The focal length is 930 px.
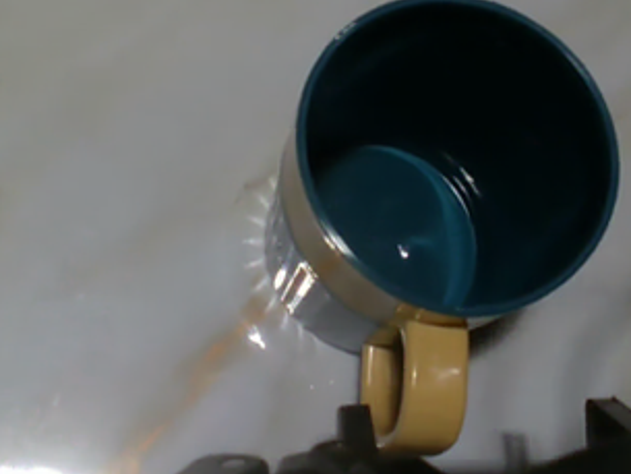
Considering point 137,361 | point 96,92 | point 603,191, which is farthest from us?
point 96,92

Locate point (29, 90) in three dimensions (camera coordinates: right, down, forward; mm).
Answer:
(-98, -51, 322)

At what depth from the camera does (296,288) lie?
0.289m

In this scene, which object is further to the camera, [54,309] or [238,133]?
[238,133]

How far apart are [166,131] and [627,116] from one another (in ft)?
0.569

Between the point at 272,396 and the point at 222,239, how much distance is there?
0.055 metres

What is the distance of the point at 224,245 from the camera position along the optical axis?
1.045ft

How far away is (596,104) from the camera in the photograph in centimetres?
23.5

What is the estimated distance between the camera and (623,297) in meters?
0.336

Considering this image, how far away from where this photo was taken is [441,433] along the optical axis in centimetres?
23.4

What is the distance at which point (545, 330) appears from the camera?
32.9cm

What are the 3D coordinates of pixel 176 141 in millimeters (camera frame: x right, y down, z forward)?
(-48, -33, 325)

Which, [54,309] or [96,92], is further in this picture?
[96,92]

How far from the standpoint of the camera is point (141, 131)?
324 mm

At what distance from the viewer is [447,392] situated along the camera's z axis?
0.232 m

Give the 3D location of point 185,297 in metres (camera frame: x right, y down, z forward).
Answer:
(-0.043, 0.020, 0.312)

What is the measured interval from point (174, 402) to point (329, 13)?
0.152 metres

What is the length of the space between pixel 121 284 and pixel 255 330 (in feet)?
0.154

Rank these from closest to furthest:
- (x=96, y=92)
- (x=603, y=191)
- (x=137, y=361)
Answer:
(x=603, y=191), (x=137, y=361), (x=96, y=92)

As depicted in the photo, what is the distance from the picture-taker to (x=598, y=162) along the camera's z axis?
238 millimetres

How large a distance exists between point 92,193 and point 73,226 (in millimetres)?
13

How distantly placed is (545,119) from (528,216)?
39 mm

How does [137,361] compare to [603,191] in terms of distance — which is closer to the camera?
[603,191]
